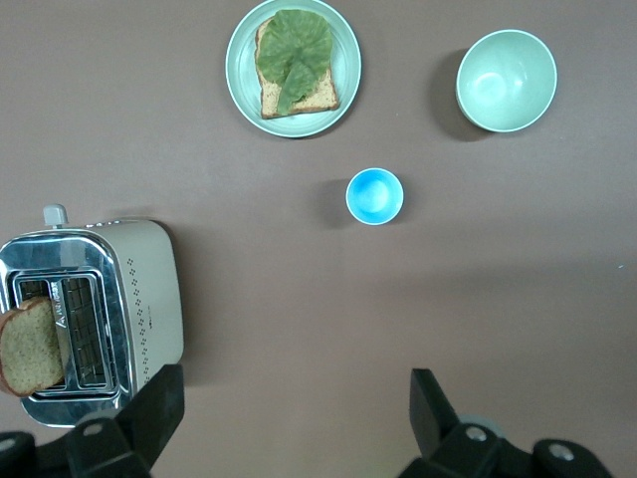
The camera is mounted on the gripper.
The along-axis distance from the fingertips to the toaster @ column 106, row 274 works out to 29.2 cm.
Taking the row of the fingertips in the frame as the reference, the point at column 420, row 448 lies below it.
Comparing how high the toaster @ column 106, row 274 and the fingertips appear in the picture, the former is higher.
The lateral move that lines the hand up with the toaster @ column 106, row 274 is 24.5 cm to the left.
